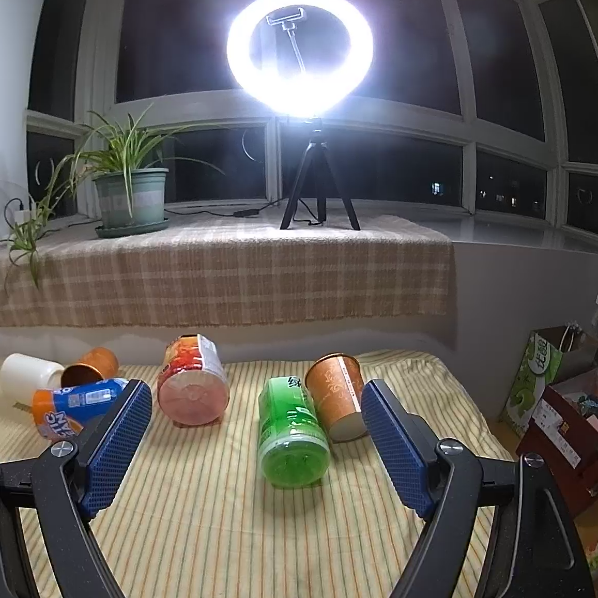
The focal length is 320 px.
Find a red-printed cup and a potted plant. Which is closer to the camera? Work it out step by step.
Red-printed cup: at (194, 386), depth ~ 32.8 cm
Potted plant: at (129, 198), depth ~ 44.0 cm
Depths: 32.8 < 44.0
Closer: red-printed cup
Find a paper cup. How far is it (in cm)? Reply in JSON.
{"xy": [338, 397], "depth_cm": 31.1}
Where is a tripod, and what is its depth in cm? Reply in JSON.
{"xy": [300, 48], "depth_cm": 41.9}
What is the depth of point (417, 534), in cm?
18.6
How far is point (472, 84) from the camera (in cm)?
93.4
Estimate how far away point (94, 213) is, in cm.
107.5
